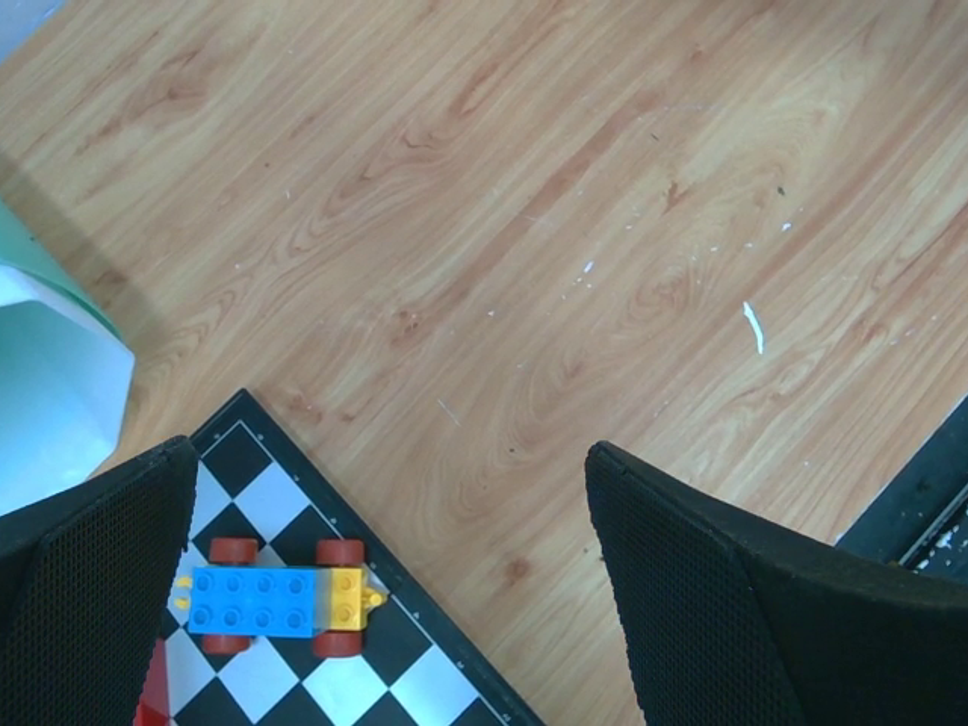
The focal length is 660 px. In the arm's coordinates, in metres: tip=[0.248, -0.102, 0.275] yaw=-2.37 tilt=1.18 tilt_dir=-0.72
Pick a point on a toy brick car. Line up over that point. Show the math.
Toy brick car: pixel (253, 601)
Where the gripper would land: (469, 527)
Gap right in the image ≈ -0.100 m
Gap up in the image ≈ -0.042 m
Image right, in the arm's axes = (cos(yaw), sin(yaw)) = (cos(-2.37), sin(-2.37)) = (-0.717, -0.697)
Image up, in the arm's axes = (-sin(yaw), cos(yaw)) = (0.697, -0.717)
Move = gap right × image right + gap up × image up = -0.100 × (-0.717, -0.697) + (-0.042) × (0.697, -0.717) = (0.042, 0.100) m
Goal = tip + move = (0.248, -0.102) + (0.042, 0.100) = (0.290, -0.002) m
Distance to move = √(0.042² + 0.100²) = 0.108 m
Lined up to begin with (within 0.02 m)? 0.108 ≥ 0.02, so no
